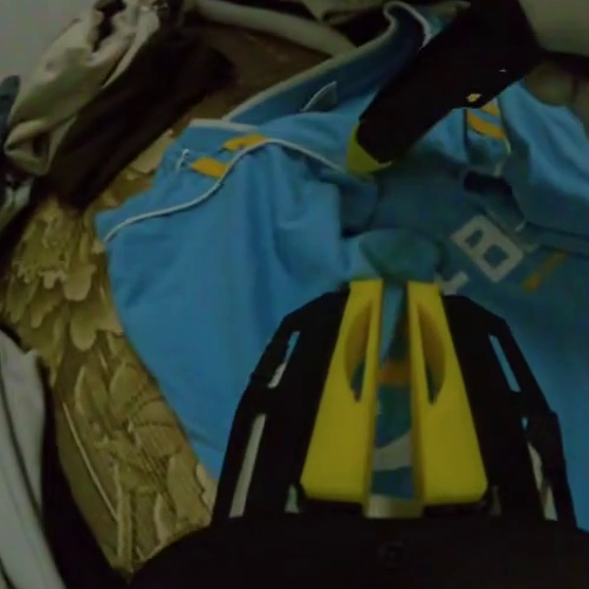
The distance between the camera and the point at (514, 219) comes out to 0.182 metres.
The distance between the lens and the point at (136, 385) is 0.237 metres.
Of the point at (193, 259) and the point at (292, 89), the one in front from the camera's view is the point at (193, 259).
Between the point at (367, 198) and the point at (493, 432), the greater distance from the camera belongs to the point at (367, 198).
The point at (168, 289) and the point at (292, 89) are 0.180 metres apart.
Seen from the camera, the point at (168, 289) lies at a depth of 0.209 metres.
